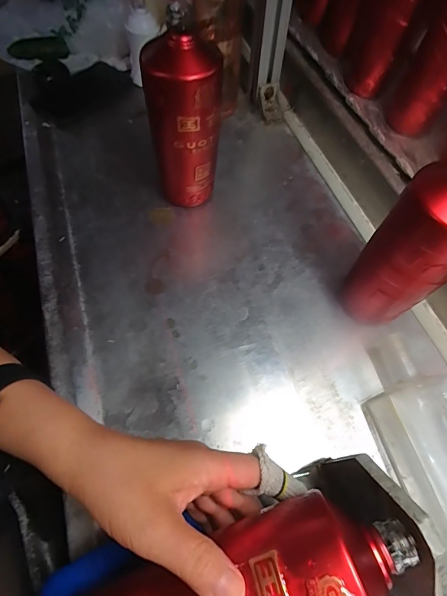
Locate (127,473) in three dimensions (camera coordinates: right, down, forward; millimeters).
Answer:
(-56, 102, 196)

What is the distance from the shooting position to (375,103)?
597 millimetres

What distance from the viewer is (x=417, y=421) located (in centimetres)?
31.2

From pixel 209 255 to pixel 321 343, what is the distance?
0.591 ft

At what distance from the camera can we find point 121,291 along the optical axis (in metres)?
0.406

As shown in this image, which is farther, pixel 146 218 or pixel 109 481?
pixel 146 218

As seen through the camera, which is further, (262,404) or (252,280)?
(252,280)

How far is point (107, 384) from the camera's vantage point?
35.2cm

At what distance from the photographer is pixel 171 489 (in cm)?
20.0

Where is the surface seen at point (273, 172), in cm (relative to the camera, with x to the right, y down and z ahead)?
(8.0, -20.3, 54.4)

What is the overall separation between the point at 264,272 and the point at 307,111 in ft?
1.402

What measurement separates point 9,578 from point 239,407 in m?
0.222

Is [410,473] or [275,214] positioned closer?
[410,473]

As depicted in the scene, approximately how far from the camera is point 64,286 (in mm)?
401

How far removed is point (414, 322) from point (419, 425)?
14.4 centimetres

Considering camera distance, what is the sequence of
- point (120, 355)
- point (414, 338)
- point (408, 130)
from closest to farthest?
point (120, 355) < point (414, 338) < point (408, 130)

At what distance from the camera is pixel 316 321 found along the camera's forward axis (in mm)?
407

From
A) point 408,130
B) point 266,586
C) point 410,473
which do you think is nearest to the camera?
point 266,586

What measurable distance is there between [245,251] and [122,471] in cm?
31.6

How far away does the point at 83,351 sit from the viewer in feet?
1.196

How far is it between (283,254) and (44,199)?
13.17 inches

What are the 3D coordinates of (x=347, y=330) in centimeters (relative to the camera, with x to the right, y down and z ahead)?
(14.8, 3.9, 40.3)

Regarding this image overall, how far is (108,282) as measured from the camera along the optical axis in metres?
0.412
